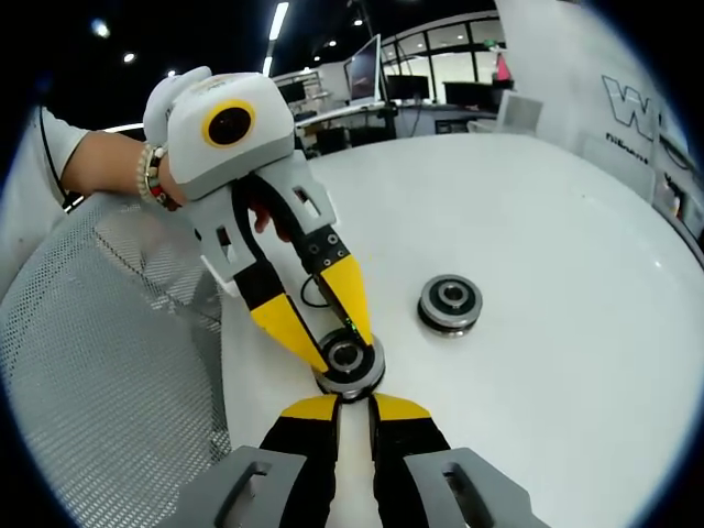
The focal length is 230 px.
sensor-to-point (310, 140) distance (cm) ... 343.2
farther one between point (359, 317) and point (518, 128) ... point (518, 128)
point (264, 151) or point (389, 239) farther away ... point (389, 239)
lens-to-point (315, 351) distance (cm) ... 11.2
3D distance between point (264, 151) and point (315, 351) (cm) ... 11.5
camera-to-point (472, 336) distance (cm) ... 13.6
